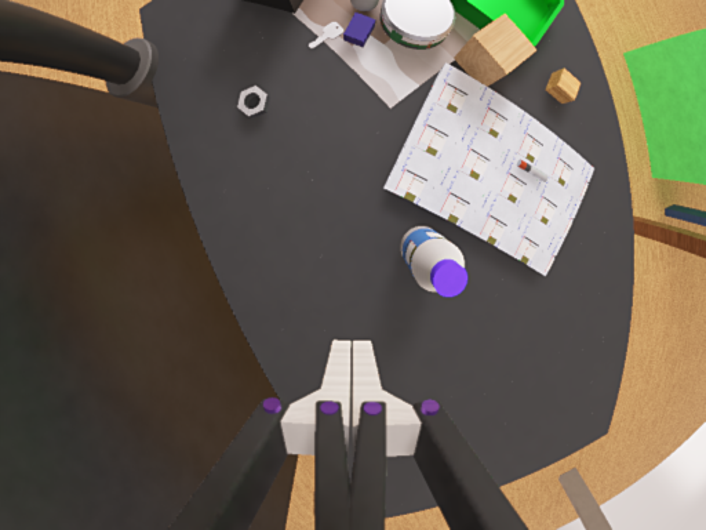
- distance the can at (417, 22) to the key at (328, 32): 104 mm
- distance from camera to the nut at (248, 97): 308 mm
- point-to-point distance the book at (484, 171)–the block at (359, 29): 218 mm
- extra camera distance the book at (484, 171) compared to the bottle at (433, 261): 59 mm
